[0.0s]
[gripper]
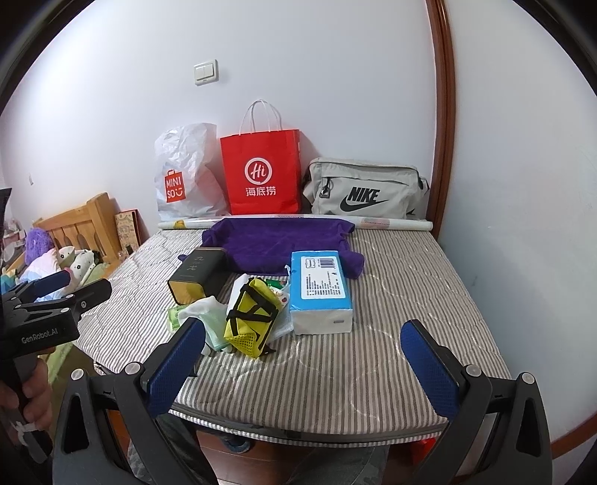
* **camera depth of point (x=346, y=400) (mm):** 245
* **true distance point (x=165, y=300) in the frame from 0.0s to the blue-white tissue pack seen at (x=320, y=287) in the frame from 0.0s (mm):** 315
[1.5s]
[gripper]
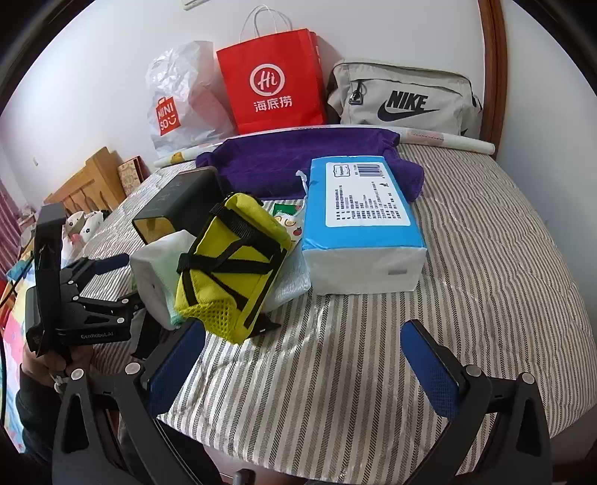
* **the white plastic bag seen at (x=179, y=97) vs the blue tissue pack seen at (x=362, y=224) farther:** white plastic bag
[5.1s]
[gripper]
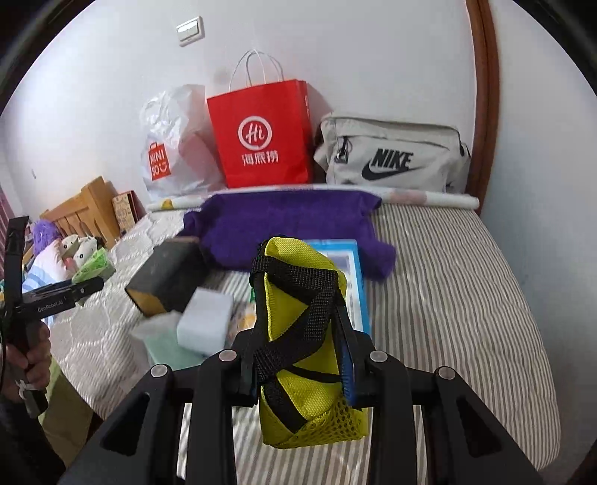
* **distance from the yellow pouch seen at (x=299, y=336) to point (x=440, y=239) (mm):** 369
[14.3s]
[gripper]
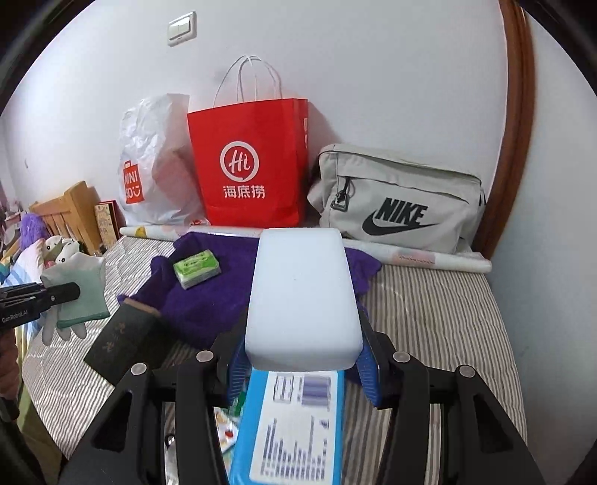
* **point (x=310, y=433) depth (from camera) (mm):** 144
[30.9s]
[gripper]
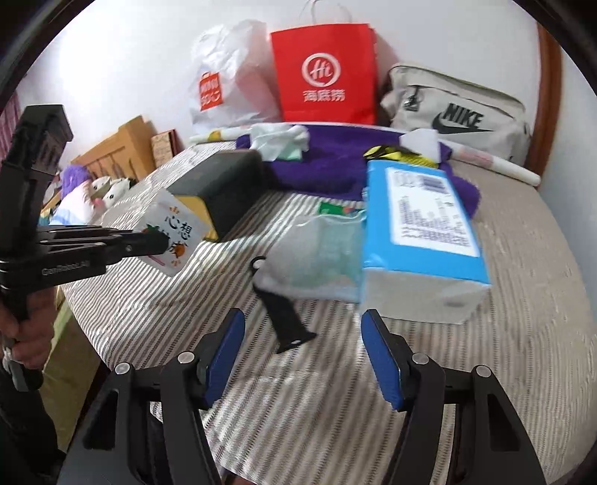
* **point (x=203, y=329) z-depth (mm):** 170
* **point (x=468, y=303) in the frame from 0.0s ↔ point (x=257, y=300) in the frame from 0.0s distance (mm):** 402
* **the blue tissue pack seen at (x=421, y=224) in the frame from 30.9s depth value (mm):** 145
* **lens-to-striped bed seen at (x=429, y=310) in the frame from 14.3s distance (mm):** 315
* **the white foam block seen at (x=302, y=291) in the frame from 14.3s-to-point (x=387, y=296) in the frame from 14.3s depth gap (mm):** 241
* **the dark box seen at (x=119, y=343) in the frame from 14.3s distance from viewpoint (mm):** 192
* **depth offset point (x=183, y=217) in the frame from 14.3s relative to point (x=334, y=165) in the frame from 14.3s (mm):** 82
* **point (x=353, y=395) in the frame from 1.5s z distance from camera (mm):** 135
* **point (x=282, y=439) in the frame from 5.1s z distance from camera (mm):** 74
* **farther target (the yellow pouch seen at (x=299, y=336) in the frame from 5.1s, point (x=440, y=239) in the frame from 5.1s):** point (x=440, y=239) in the frame from 5.1s
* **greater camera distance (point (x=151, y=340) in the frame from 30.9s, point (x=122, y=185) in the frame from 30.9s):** point (x=122, y=185) in the frame from 30.9s
